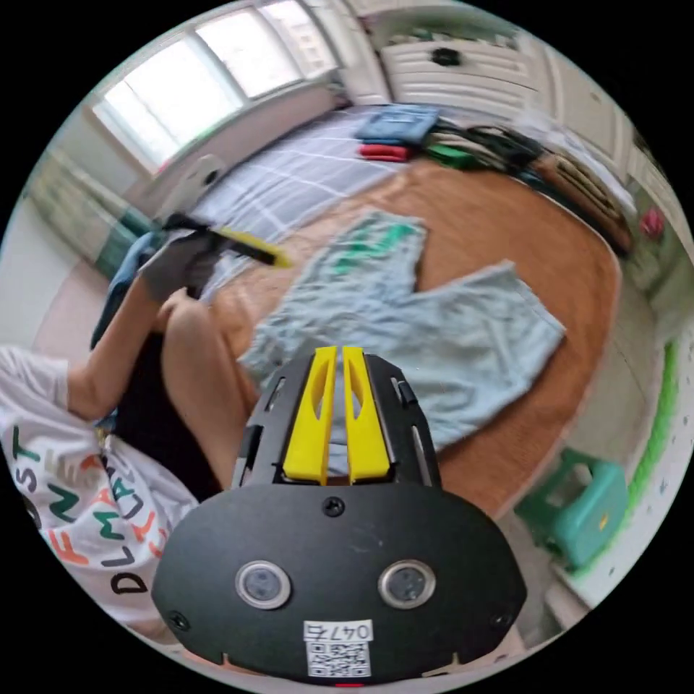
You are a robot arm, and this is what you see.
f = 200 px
<question>Can you estimate how far the spot at pixel (236,283) is from the spot at pixel (219,283) in cm? Round it.</question>
<answer>Taking depth into account, the spot at pixel (219,283) and the spot at pixel (236,283) are 8 cm apart.</answer>
<question>From this vantage point, how far off is the spot at pixel (460,331) in cm? Round it.</question>
<answer>Seen from the camera, the spot at pixel (460,331) lies at a depth of 26 cm.</answer>
<question>camera to the spot at pixel (303,246) distance pls
Use cm. Round it.</question>
<answer>Looking through the camera, the spot at pixel (303,246) is about 42 cm away.</answer>
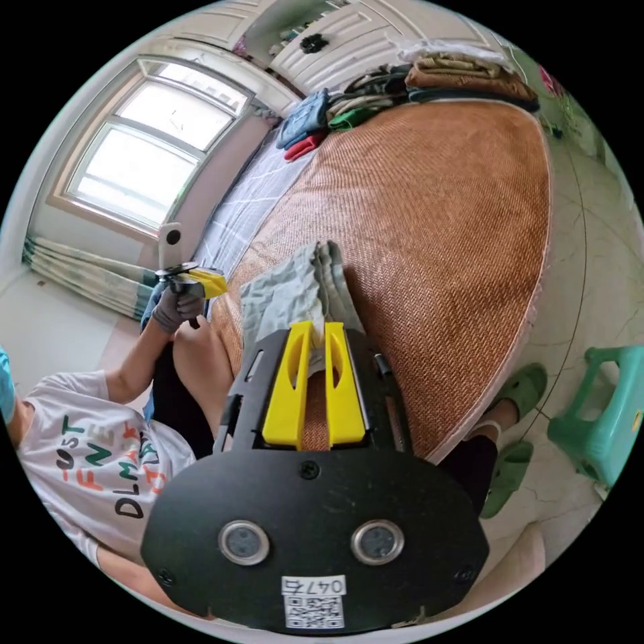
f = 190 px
<question>Can you estimate how far the spot at pixel (443,281) is from the spot at pixel (378,204) in cm? Round it.</question>
<answer>Taking depth into account, the spot at pixel (378,204) and the spot at pixel (443,281) are 18 cm apart.</answer>
<question>From this vantage point, how far off is the spot at pixel (316,162) in cm? Round it.</question>
<answer>Seen from the camera, the spot at pixel (316,162) lies at a depth of 46 cm.</answer>
<question>camera to the spot at pixel (443,281) distance pls
Use cm. Round it.</question>
<answer>Looking through the camera, the spot at pixel (443,281) is about 17 cm away.</answer>
